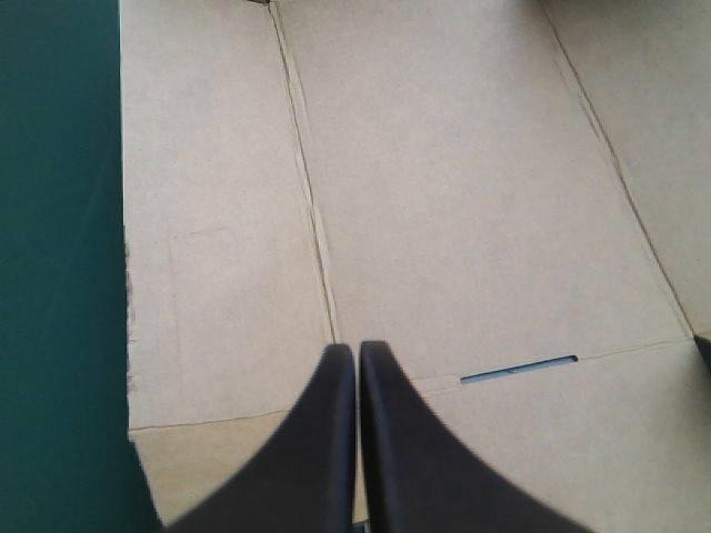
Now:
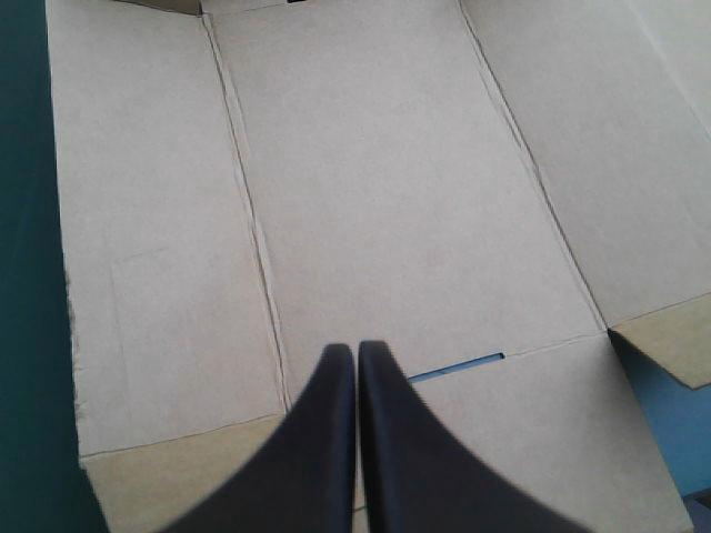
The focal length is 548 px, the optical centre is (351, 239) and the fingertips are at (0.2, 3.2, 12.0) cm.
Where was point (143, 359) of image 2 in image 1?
[197, 336]
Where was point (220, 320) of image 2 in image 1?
[275, 303]
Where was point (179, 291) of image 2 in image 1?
[236, 271]
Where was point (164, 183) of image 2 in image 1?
[226, 164]
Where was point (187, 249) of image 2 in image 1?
[245, 230]
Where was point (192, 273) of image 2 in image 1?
[249, 254]
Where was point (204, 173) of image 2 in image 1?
[265, 156]
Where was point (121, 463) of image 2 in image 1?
[170, 439]
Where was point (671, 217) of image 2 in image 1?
out of view
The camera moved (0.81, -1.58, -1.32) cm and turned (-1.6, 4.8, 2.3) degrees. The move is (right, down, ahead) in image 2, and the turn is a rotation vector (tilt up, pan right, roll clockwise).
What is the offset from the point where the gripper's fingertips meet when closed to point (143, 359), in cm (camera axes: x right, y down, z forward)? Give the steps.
Match in image 1: (197, 336)
Lens distortion: small
With the camera's turn undone = (197, 336) rotated by (1.6, -4.8, -2.3) degrees = (151, 330)
Shift in y = 330 − 359 = -29 px
Pixels from centre = 330 − 239 = 91 px
Depth = (focal length × move down − pixels from centre × move ahead) ÷ shift = (548 × (-1.58) − 91 × (-1.32)) ÷ (-29) = (-865.84 − (-120.12)) ÷ (-29) = -745.72 ÷ (-29) = 25.7 cm
Right of the camera ≈ -9.6 cm
Down from the camera ≈ 5.6 cm
Offset = (right, down, depth) − fingertips = (-9.6, 5.6, 25.7) − (0.2, 3.2, 12.0) = (-9.8, 2.4, 13.7) cm
Between the fingers? no
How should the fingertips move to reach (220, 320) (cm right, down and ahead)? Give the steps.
Match in image 1: (275, 303)
Lens distortion: small
With the camera's turn undone = (275, 303) rotated by (1.6, -4.8, -2.3) degrees = (230, 292)
Shift in y = 292 − 320 = -28 px
Pixels from centre = 292 − 239 = 53 px
Depth = (focal length × move down − pixels from centre × move ahead) ÷ shift = (548 × (-1.58) − 53 × (-1.32)) ÷ (-28) = (-865.84 − (-69.96)) ÷ (-28) = -795.88 ÷ (-28) = 28.4 cm
Right of the camera = (x − centre x) × depth ÷ focal length = (220 − 351) × 28.4 ÷ 548 = -6.8 cm
Down from the camera = (y − centre y) × depth ÷ focal length = (320 − 239) × 28.4 ÷ 548 = 4.2 cm
Offset = (right, down, depth) − fingertips = (-6.8, 4.2, 28.4) − (0.2, 3.2, 12.0) = (-7.0, 1.0, 16.4) cm
Between the fingers? no
